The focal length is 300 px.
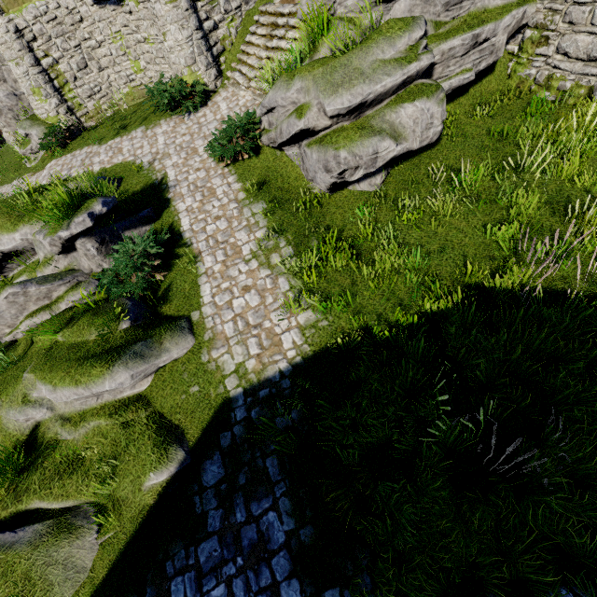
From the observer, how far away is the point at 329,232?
24.3 feet

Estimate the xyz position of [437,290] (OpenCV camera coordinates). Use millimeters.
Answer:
(2473, -141, 5293)

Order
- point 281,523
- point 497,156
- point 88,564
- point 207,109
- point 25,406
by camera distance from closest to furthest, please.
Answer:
point 281,523
point 88,564
point 25,406
point 497,156
point 207,109

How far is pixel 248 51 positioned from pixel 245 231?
8.92m

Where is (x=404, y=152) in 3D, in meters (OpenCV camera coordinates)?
(2.47, -3.41, 6.97)

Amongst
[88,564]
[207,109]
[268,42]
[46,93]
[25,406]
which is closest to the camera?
[88,564]

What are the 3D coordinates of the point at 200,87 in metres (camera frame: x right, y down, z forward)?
(-4.03, -8.64, 12.21)

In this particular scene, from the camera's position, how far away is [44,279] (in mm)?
7547

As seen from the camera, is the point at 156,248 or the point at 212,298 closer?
the point at 212,298

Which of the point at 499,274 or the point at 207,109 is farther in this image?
the point at 207,109

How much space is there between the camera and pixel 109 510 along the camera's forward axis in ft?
16.2

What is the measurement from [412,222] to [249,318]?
4235mm

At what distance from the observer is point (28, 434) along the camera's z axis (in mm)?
5863

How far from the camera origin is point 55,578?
4.43 metres

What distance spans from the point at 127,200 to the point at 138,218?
1.65 metres

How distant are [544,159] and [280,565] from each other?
8.75m

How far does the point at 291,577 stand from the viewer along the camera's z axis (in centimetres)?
383

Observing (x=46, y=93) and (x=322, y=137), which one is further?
(x=46, y=93)

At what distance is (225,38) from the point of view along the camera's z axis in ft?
40.9

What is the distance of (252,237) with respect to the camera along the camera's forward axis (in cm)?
755

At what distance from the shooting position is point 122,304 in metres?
6.74

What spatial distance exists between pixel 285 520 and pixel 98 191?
27.5ft

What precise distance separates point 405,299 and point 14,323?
969cm
